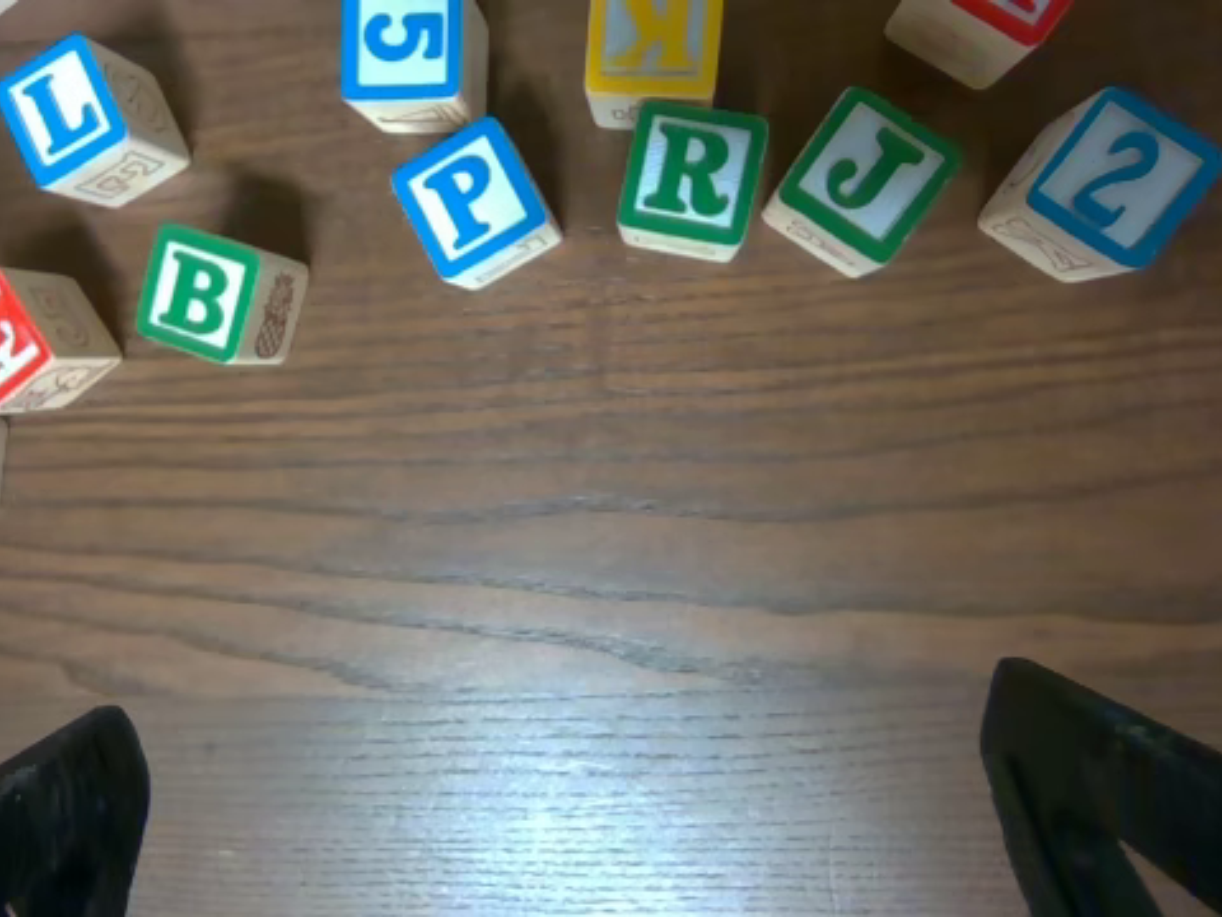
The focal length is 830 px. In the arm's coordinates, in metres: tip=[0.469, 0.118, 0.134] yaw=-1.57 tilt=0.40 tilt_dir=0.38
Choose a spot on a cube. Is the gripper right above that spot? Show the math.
Cube: pixel (1113, 177)
Going straight down, the gripper lands at: (616, 551)
Offset right in the picture: about 0.108 m
Offset up in the picture: about 0.091 m
Picture right, in the arm's axes = (cos(yaw), sin(yaw)) = (cos(-1.57), sin(-1.57)) = (0.001, -1.000)
Picture up, in the arm's axes = (-sin(yaw), cos(yaw)) = (1.000, 0.001)
Move = offset right * picture right + offset up * picture up = 0.108 * (0.001, -1.000) + 0.091 * (1.000, 0.001) = (0.091, -0.108) m
Goal = tip + move = (0.469, 0.118) + (0.091, -0.108) = (0.560, 0.010) m
Length of the move = sqrt(0.091^2 + (-0.108)^2) = 0.141 m
Lined up (within 0.02 m)? 0.141 >= 0.02, so no
